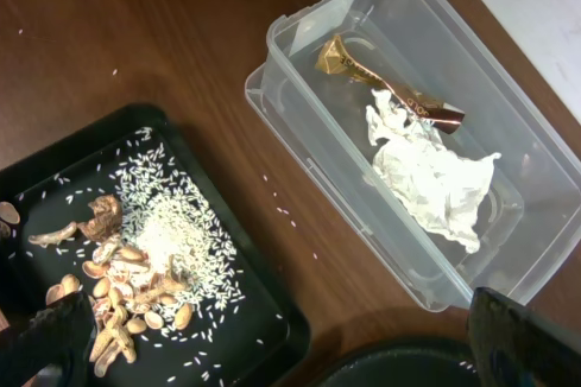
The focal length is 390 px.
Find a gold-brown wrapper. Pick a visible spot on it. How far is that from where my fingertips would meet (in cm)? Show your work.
Where the fingertips would meet: pixel (281, 311), depth ~ 9.5 cm
Gold-brown wrapper: pixel (335, 62), depth ~ 42.5 cm
Forward = object depth - fingertip depth = 42.5 - 9.5 = 33.0 cm
Right of the fingertips ~ 5.7 cm
Down from the fingertips ~ -15.8 cm
Distance = sqrt(forward**2 + right**2 + down**2) = sqrt(33.0**2 + 5.7**2 + (-15.8)**2) = 37.0 cm
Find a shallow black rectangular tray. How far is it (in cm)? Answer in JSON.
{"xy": [18, 274], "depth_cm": 32.6}
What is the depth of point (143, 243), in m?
0.352
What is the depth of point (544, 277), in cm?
32.5
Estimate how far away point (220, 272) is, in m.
0.363
